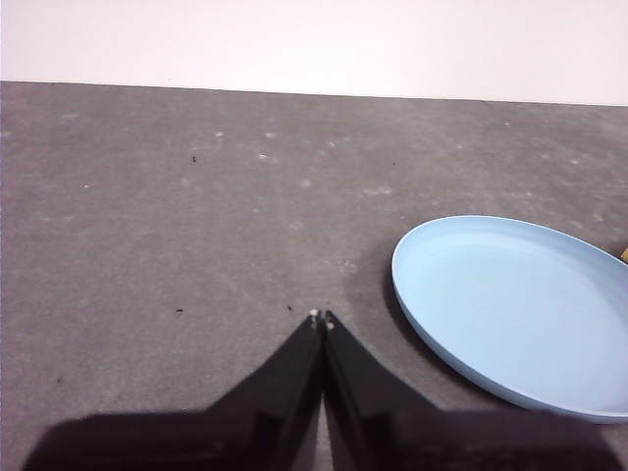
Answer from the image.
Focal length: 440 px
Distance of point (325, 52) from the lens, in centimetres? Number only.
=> 73.6
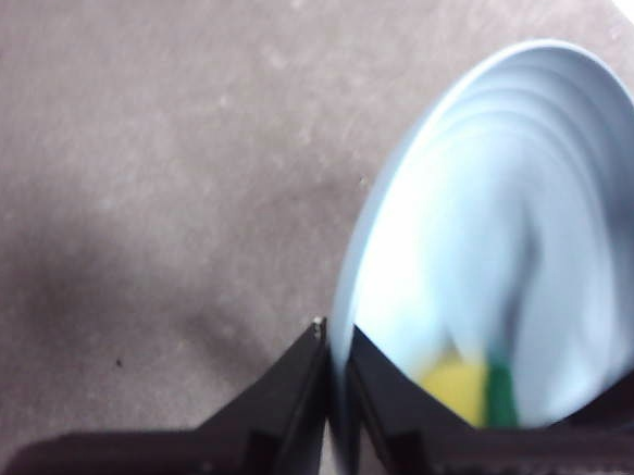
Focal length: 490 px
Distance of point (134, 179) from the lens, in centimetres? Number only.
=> 35.0
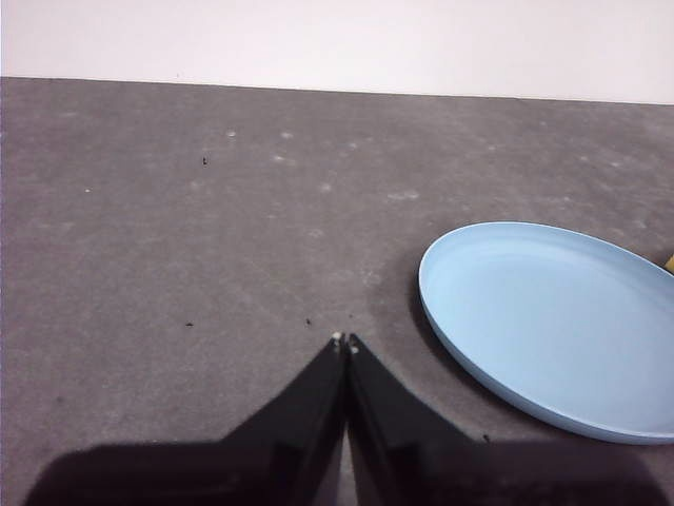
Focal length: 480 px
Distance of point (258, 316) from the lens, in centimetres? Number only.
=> 30.7
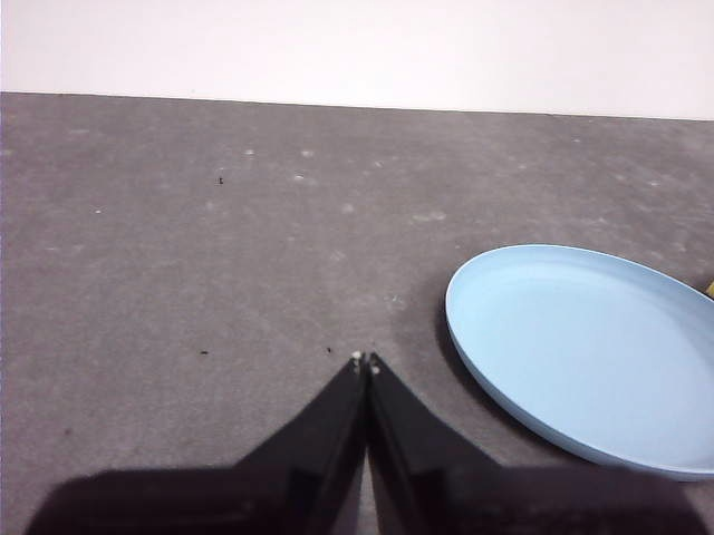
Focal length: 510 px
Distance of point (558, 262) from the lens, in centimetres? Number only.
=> 40.0
